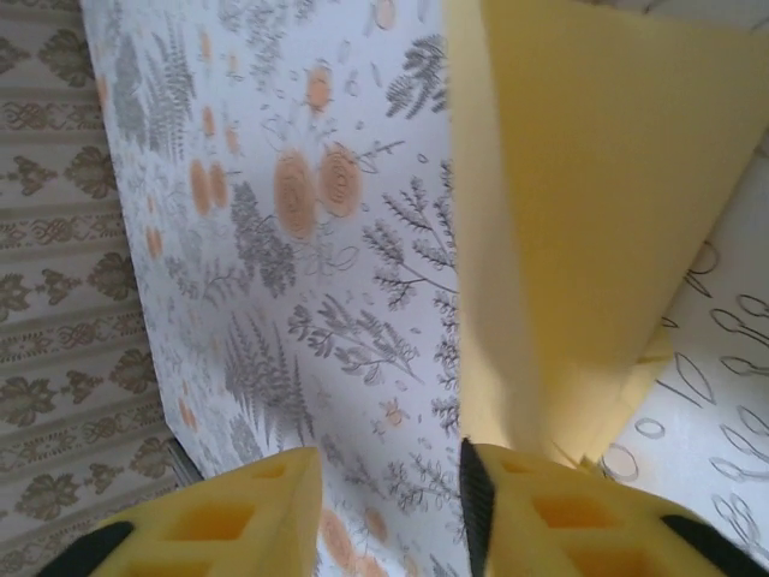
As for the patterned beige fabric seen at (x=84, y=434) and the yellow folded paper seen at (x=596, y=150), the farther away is the patterned beige fabric.
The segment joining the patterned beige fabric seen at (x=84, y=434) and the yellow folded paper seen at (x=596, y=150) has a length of 30.0 inches.
